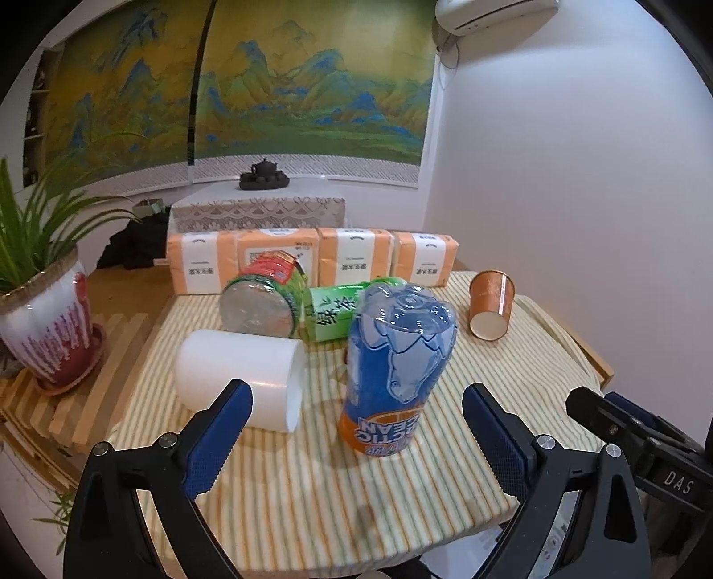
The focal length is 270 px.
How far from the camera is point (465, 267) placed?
1411 millimetres

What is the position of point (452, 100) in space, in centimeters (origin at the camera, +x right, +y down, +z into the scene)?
(59.3, -127.4, 129.9)

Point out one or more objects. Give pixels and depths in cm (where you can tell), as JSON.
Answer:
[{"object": "green tea cup", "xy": [343, 307], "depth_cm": 28.1}, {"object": "white cup", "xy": [241, 370], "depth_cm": 17.0}, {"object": "potted plant", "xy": [45, 312]}, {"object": "green-and-red cup", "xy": [263, 299], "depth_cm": 24.8}, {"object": "blue plastic cup", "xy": [397, 370], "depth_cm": 14.4}]

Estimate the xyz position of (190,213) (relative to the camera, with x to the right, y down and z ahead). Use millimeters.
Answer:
(-651, -350, 873)

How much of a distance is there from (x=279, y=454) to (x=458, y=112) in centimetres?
180.4

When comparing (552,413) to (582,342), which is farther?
(582,342)

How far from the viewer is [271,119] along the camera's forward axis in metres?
1.292

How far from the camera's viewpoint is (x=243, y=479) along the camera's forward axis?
0.521 ft

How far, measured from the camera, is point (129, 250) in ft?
3.308

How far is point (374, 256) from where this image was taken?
408 millimetres

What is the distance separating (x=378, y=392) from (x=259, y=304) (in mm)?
151

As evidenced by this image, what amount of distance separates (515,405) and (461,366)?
8.0cm

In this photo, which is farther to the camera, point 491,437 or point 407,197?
point 407,197

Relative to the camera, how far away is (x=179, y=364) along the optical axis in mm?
167

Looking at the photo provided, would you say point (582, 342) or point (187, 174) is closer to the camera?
point (582, 342)

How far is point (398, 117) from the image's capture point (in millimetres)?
1435

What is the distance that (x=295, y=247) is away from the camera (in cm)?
36.3

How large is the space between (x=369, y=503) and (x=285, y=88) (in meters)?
1.804
